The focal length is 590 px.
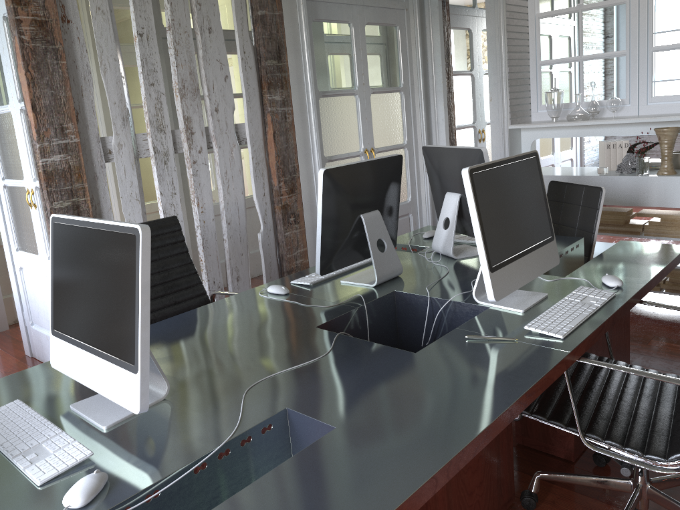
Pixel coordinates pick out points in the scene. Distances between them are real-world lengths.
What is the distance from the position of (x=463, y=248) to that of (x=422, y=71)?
6.79 feet

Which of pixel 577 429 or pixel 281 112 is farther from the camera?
pixel 281 112

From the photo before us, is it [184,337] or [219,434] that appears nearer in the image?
[219,434]

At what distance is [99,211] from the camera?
106 inches

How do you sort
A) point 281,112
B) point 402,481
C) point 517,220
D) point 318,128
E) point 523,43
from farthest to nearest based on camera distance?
point 523,43
point 318,128
point 281,112
point 517,220
point 402,481

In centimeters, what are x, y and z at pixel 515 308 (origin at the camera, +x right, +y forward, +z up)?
(57, 192, -17)

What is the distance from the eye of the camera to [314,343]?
1.82m

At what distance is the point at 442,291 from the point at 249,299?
739mm

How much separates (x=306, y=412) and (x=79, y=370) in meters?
0.59

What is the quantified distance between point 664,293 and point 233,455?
324 centimetres

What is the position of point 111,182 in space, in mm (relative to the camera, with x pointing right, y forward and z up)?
(-2016, 5195, 637)

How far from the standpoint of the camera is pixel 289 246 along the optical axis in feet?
11.6

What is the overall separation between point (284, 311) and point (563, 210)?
1.85m

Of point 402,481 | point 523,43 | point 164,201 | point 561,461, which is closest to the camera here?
point 402,481

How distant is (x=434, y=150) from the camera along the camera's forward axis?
106 inches

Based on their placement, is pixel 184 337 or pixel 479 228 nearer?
pixel 479 228

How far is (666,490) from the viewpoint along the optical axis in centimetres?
214

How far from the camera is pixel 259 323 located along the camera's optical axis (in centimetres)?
203

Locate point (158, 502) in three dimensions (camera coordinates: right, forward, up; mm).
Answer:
(-360, 1207, -492)

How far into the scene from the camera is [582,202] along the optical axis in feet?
10.1

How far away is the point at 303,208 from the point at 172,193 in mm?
881

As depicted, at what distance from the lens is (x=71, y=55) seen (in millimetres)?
2531

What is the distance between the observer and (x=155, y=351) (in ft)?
6.14
